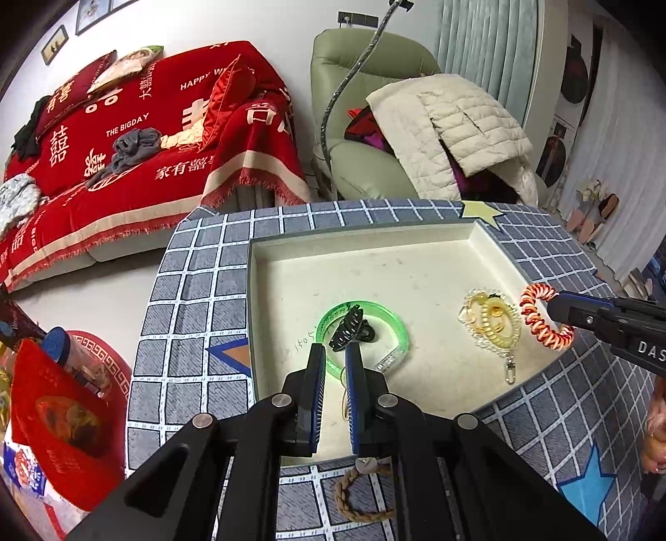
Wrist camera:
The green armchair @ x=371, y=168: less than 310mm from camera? no
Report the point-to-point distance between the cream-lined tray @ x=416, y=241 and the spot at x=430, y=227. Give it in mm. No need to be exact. approximately 25mm
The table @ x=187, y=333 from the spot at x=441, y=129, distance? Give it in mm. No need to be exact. approximately 684mm
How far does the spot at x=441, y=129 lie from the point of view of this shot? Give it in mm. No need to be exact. approximately 531mm
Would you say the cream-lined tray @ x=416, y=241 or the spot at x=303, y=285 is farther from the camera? the cream-lined tray @ x=416, y=241
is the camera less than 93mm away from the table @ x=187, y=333 no
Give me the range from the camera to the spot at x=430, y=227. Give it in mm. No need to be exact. approximately 295mm
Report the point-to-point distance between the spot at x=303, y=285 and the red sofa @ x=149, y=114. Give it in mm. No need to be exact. approximately 1429mm
